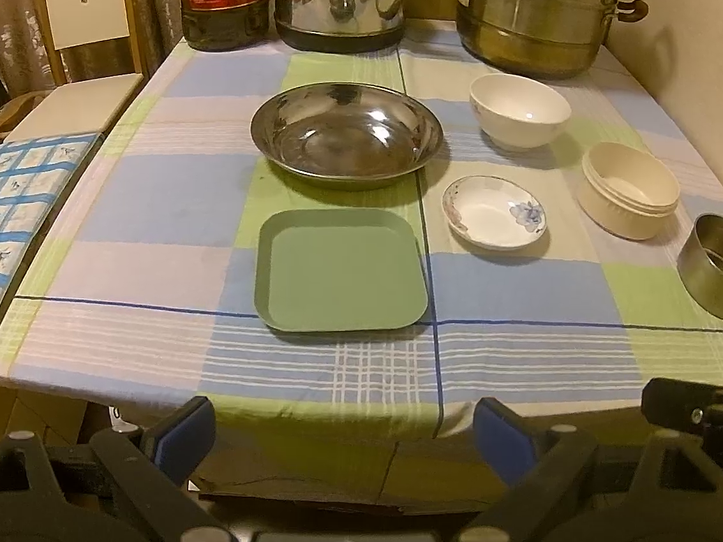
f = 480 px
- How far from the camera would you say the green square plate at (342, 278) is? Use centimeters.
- 40.6 centimeters
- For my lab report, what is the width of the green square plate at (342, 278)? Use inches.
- 5.7 inches
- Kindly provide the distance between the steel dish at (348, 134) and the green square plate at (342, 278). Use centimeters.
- 22.4 centimeters
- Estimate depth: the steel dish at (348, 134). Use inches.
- 21.5 inches
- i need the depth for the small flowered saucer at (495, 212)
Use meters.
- 0.464 meters
